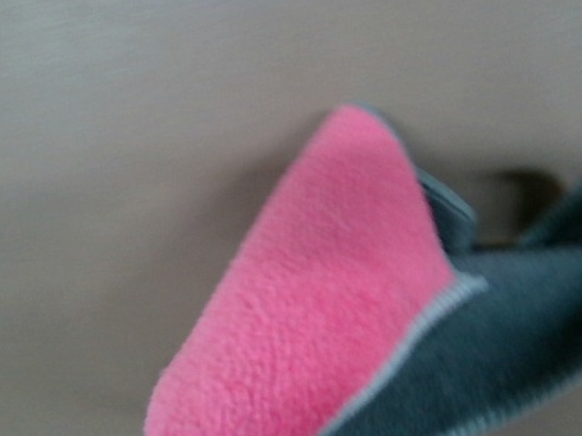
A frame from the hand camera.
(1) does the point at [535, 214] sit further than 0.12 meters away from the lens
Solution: Yes.
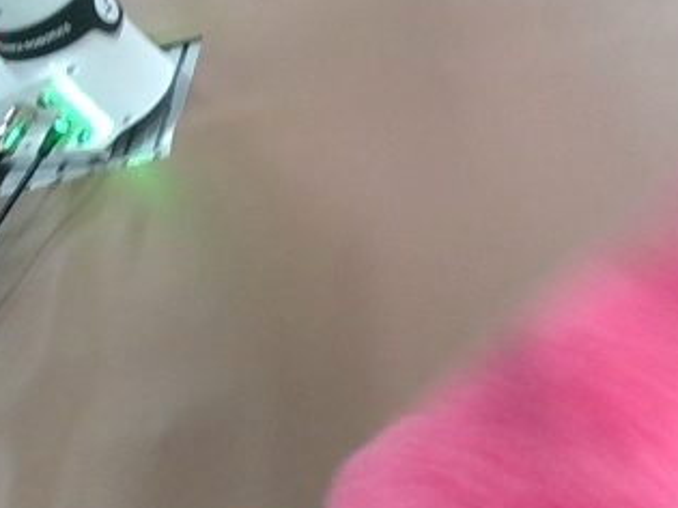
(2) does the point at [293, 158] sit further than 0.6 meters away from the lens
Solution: Yes.
